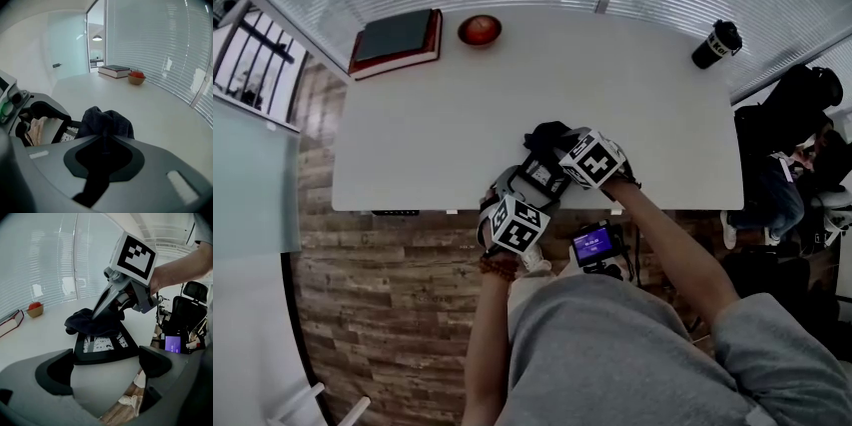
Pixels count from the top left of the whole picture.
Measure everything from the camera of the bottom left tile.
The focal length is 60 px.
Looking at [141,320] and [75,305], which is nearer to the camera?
[141,320]

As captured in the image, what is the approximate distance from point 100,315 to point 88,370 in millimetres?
107

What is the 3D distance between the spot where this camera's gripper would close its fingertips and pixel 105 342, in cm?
1.3

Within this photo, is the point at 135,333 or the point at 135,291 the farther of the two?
the point at 135,333

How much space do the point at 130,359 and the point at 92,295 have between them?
29.85 inches

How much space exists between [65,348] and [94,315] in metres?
0.10

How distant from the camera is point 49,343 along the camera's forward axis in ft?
0.39

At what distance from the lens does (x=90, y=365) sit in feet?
0.28

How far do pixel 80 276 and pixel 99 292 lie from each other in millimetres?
310

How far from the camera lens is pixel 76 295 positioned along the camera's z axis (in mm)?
588

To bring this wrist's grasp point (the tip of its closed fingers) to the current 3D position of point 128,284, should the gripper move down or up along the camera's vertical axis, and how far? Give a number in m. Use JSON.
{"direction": "up", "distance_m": 0.107}

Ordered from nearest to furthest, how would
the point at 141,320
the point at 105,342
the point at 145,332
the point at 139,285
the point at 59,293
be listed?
1. the point at 139,285
2. the point at 105,342
3. the point at 145,332
4. the point at 141,320
5. the point at 59,293

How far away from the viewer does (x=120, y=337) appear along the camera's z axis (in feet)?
0.41

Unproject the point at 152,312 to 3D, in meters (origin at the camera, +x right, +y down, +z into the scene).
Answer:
(0.237, -0.037, 0.283)

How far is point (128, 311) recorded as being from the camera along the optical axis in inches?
11.26

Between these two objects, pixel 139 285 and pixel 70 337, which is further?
pixel 70 337

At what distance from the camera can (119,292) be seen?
0.10m

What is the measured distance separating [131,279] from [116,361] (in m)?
0.12

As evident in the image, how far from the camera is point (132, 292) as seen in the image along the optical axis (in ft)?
0.34

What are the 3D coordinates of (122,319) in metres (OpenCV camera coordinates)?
(0.042, -0.001, 0.166)

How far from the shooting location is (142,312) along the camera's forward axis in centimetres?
14.8

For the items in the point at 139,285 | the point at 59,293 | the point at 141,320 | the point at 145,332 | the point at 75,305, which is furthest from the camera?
the point at 59,293

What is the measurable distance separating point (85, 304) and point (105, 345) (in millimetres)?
355

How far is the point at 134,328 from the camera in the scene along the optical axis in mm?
177

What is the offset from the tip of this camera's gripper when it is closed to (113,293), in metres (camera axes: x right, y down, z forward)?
(0.008, -0.100, 0.002)

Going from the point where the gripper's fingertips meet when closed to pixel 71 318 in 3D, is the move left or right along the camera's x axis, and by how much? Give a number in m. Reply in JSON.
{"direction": "left", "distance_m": 0.091}

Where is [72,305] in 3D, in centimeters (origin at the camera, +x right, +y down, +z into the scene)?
(-22.7, -9.0, 38.0)
